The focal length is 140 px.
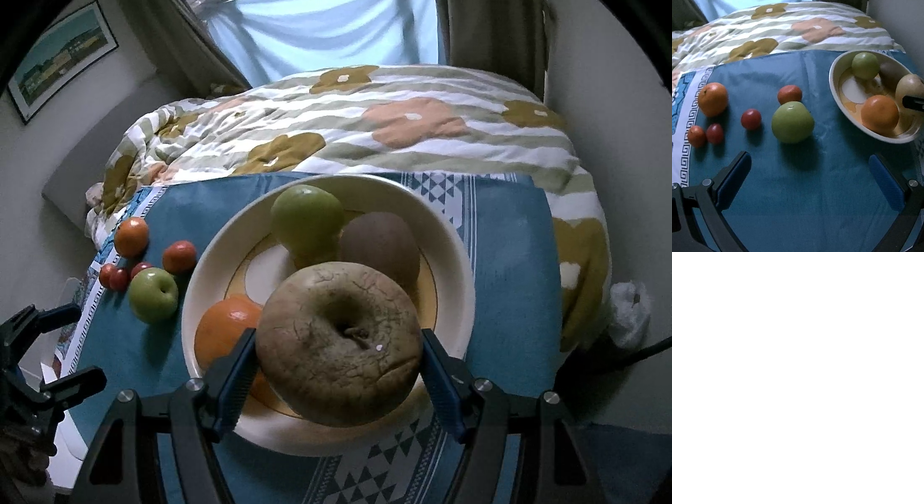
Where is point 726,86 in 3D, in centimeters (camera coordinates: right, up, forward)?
(-14.9, 7.7, 25.3)

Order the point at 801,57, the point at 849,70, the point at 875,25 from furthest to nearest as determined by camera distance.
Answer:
the point at 875,25
the point at 801,57
the point at 849,70

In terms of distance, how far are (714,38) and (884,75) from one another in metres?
0.963

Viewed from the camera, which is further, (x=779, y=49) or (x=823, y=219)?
(x=779, y=49)

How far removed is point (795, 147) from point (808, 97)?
87 millimetres

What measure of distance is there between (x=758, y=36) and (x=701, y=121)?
61.5 centimetres

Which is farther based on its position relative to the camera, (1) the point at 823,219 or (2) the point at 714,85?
(2) the point at 714,85

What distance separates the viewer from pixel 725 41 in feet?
2.137

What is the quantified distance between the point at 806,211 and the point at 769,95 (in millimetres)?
193

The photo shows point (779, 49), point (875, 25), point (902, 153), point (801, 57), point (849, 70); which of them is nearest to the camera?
point (902, 153)

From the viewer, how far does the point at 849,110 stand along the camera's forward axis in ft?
0.689

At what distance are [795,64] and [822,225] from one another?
286mm

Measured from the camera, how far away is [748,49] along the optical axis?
1.912ft

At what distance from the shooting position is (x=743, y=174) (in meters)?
0.098

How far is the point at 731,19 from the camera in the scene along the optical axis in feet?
2.509

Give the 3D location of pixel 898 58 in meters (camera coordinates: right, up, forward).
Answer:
(0.263, 0.174, 0.264)

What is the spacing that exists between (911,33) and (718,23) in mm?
1404

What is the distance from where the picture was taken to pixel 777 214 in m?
0.160

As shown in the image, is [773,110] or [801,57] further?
[801,57]

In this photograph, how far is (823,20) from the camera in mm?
670

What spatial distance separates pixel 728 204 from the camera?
0.231 ft

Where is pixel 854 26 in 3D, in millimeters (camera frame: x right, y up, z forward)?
(335, 606, 645)

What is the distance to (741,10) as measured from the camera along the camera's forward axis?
0.795 meters
